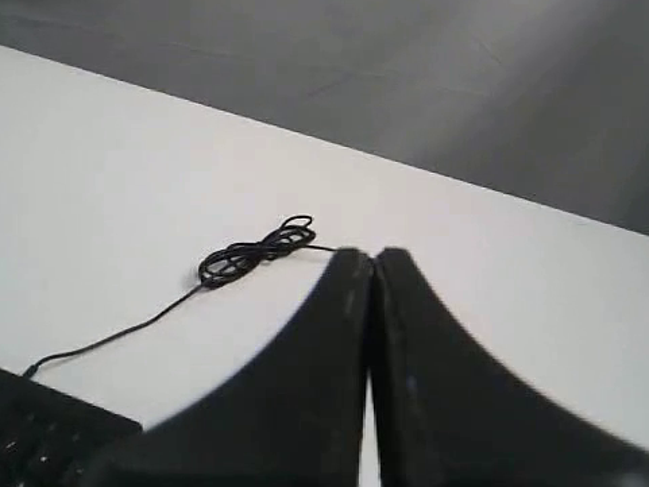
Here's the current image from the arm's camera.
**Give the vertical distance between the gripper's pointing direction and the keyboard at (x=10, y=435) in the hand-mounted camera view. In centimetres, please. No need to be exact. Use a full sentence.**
The up/down offset of the keyboard at (x=10, y=435) from the tool axis, in the gripper frame, is 19 centimeters down.

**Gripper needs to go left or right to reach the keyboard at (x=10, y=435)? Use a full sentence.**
Horizontally, the keyboard at (x=10, y=435) is offset from the gripper to the left.

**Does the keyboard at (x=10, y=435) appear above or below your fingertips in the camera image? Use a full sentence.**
In the camera image, the keyboard at (x=10, y=435) is below the fingertips.

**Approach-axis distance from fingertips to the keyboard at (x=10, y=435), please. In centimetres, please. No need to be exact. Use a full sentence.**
Looking down the gripper's axis, the fingertips are behind the keyboard at (x=10, y=435) by 17 centimeters.

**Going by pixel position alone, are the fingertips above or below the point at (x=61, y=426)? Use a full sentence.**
In the frame, the fingertips are above the point at (x=61, y=426).

